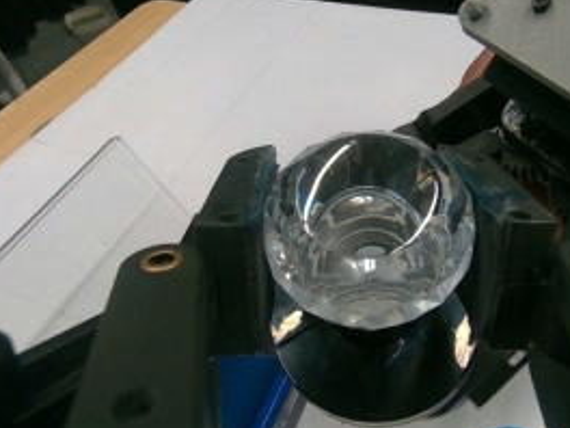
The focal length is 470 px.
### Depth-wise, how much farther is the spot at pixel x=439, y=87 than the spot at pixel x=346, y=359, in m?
Approx. 0.278 meters

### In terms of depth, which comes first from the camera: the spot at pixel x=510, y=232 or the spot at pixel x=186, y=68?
The spot at pixel x=510, y=232

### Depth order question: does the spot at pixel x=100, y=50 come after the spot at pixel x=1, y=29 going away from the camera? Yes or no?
No

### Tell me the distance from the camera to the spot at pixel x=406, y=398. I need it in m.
Approx. 0.099 meters

